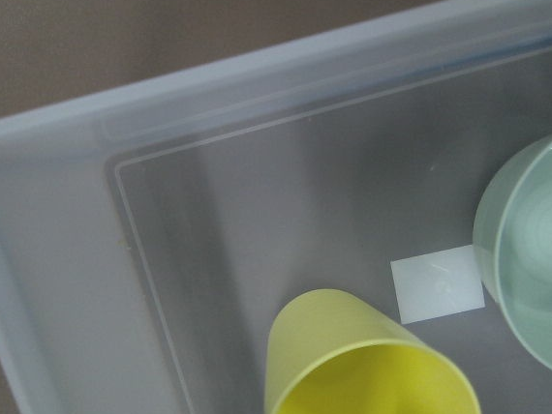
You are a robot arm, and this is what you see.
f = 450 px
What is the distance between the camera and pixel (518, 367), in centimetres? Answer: 24 centimetres.
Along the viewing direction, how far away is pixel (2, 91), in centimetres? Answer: 21 centimetres.
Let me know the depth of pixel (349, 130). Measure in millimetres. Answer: 221 millimetres.
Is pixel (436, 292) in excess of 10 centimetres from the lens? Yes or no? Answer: Yes.
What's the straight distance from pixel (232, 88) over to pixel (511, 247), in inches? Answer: 6 inches.
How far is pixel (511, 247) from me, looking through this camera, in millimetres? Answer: 230 millimetres.
